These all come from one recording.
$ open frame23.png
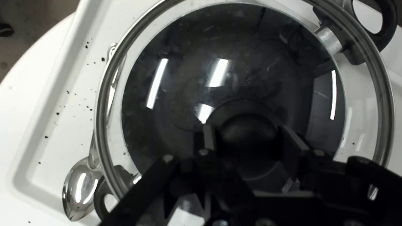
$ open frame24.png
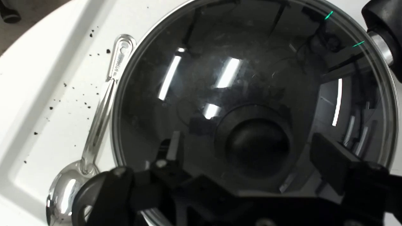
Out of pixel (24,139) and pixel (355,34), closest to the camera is pixel (355,34).
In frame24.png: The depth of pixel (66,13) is 308 millimeters.
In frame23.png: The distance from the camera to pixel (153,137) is 208 millimeters.
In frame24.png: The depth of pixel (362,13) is 208 millimeters.
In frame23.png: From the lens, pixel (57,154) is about 380 millimeters away.
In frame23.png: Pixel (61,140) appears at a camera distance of 375 millimeters.
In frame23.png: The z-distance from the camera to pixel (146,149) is 208 millimeters.
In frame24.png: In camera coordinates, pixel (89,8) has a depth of 292 millimeters.
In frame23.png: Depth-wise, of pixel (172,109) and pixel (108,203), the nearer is pixel (172,109).
